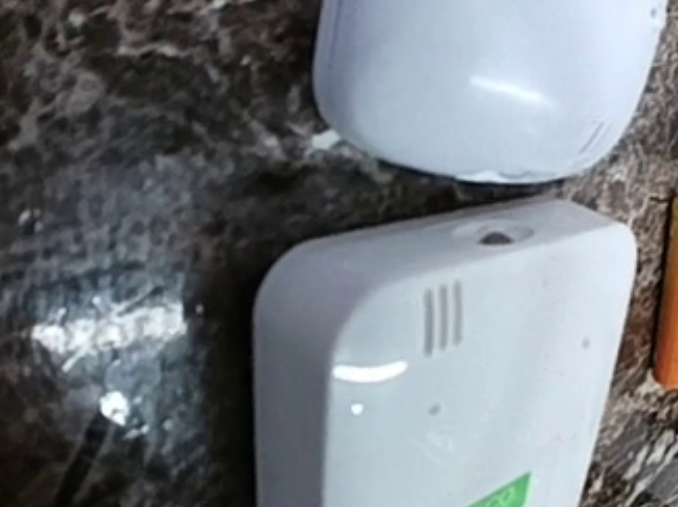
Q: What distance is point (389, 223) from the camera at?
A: It's roughly 3.4 in from the lens.
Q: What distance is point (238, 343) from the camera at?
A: It's roughly 3.0 in from the lens.
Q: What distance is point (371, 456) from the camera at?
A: It's roughly 2.9 in from the lens.
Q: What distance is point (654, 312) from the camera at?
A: It's roughly 5.6 in from the lens.
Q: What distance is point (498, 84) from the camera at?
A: It's roughly 2.5 in from the lens.
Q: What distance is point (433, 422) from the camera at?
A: It's roughly 3.0 in from the lens.
